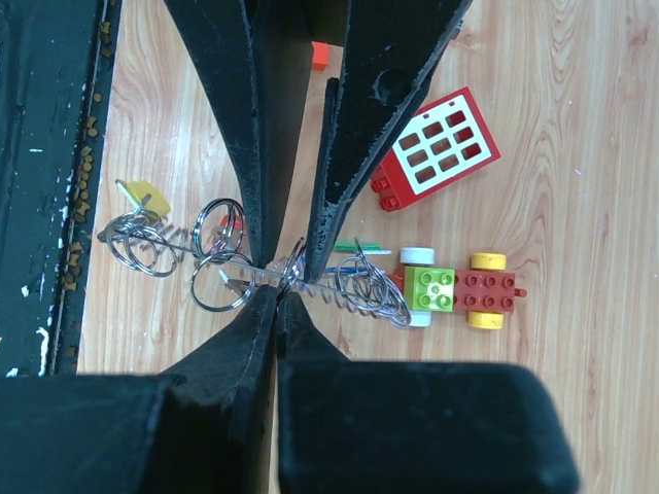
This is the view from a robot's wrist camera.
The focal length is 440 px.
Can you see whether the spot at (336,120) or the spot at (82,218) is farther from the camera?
spot at (82,218)
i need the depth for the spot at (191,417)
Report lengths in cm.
4.4
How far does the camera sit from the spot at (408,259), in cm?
35.7
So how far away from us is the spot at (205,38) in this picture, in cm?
9.1
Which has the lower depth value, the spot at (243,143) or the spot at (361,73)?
spot at (361,73)
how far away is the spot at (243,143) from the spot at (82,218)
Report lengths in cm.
26.9
